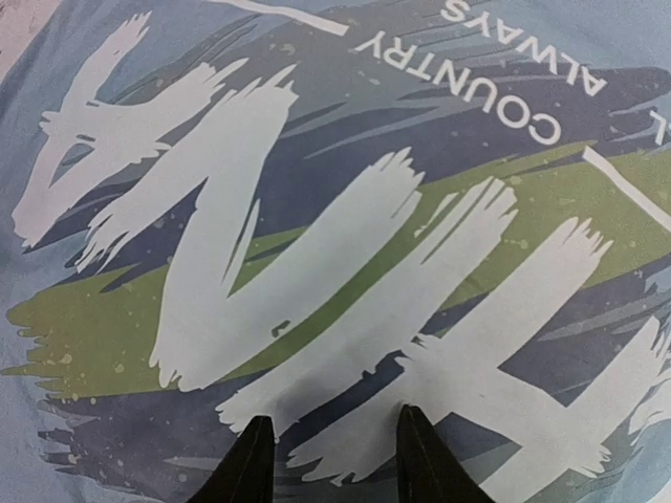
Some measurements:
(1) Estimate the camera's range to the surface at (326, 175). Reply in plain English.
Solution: About 0.106 m from the camera.
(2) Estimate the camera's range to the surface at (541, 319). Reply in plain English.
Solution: About 0.091 m from the camera.
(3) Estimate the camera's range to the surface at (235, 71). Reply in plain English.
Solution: About 0.116 m from the camera.
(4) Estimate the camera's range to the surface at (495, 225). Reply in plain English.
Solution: About 0.097 m from the camera.
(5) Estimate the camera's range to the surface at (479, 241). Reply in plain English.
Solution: About 0.097 m from the camera.
